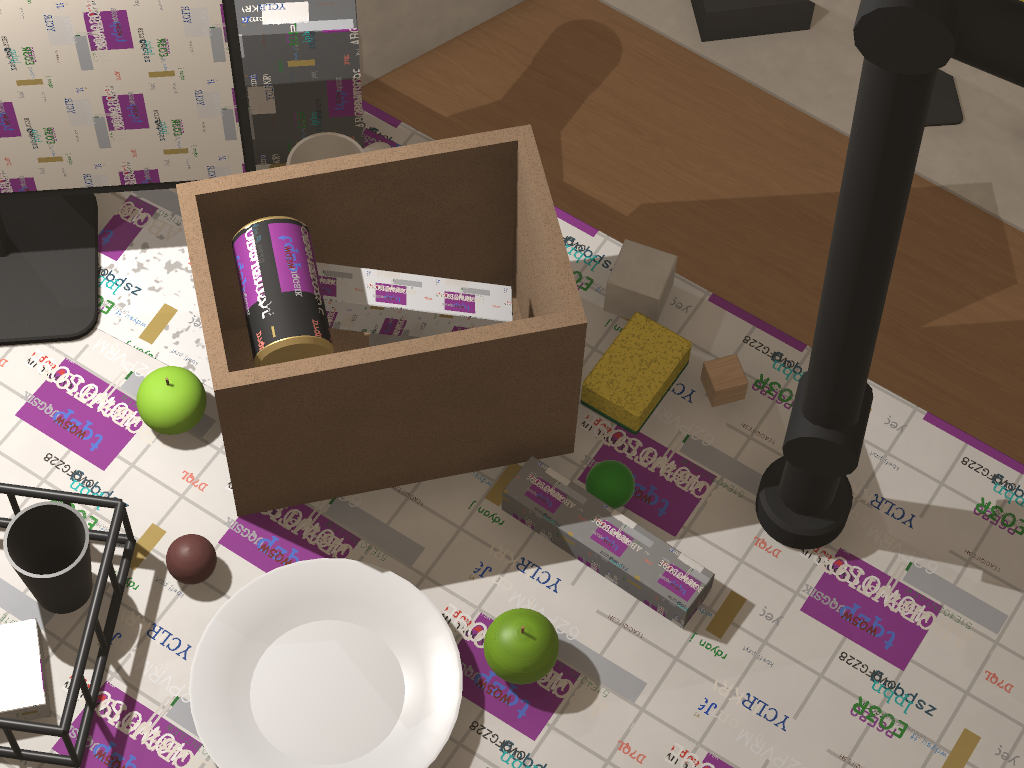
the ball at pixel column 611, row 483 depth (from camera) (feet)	6
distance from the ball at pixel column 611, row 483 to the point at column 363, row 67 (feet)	5
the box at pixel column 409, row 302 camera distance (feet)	6
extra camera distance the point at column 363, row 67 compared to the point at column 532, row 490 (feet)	4
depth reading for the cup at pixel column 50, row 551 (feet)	6
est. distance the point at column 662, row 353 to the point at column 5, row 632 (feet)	2
